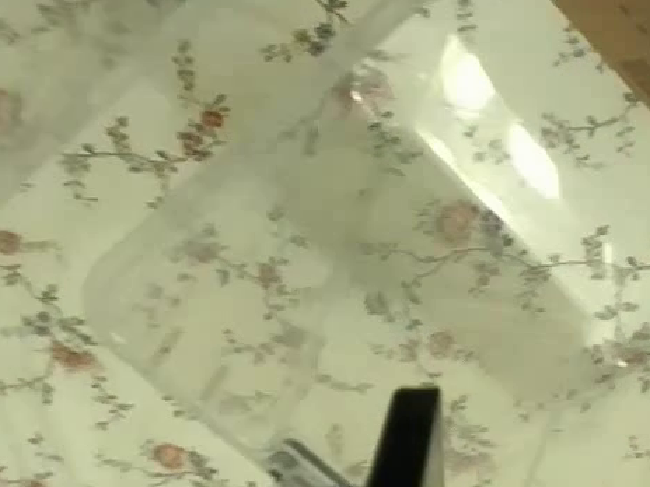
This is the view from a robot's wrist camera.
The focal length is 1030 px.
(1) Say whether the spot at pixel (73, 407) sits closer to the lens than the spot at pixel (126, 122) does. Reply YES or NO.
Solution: NO.
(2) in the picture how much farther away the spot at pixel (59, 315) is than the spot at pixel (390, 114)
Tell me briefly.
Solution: About 18.4 centimeters.
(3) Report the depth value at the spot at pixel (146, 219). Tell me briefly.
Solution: 79.0 centimeters, roughly.
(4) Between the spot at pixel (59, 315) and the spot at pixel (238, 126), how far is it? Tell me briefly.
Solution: approx 24.9 centimeters
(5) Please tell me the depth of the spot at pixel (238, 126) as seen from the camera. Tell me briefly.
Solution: Maybe 72.4 centimeters.
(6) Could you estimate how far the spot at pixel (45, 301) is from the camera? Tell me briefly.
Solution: 86.4 centimeters, roughly.
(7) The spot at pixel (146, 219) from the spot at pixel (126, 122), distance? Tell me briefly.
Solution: Close to 7.9 centimeters.
